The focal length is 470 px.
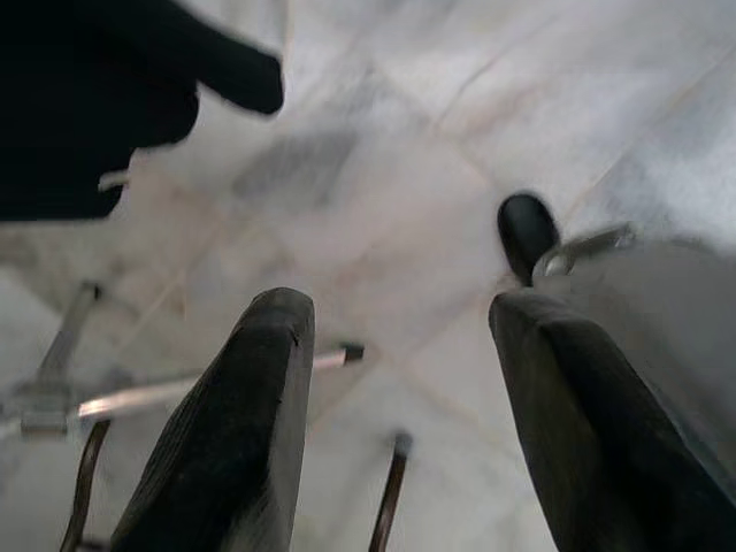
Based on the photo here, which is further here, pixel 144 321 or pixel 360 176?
pixel 144 321

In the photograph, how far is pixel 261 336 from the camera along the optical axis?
2.78 inches

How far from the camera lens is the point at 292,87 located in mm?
629

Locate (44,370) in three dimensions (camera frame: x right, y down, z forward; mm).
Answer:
(-321, 94, 460)

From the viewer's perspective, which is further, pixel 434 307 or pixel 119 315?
pixel 119 315

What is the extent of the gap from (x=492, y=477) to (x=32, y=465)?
785mm

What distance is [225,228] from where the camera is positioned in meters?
0.67

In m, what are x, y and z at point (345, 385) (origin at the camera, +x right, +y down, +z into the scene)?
(-0.035, 0.159, 0.675)

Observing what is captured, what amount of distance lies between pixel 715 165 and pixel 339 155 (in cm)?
46.6

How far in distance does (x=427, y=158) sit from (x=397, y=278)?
16.5cm

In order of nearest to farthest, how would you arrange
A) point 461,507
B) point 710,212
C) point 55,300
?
point 710,212
point 461,507
point 55,300

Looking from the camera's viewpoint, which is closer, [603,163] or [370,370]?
[603,163]

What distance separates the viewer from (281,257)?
665 mm

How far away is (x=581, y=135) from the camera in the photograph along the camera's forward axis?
0.58 metres

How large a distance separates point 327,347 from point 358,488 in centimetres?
22.4

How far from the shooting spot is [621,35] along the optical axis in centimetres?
55.5

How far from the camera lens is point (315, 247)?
0.65m

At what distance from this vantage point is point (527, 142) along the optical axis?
1.930ft

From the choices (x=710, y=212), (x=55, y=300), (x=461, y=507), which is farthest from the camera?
(x=55, y=300)

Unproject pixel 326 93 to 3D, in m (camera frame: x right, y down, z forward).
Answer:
(-0.058, -0.243, 0.622)

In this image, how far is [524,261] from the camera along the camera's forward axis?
588 millimetres

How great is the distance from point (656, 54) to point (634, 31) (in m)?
0.04

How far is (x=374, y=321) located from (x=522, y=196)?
0.846ft
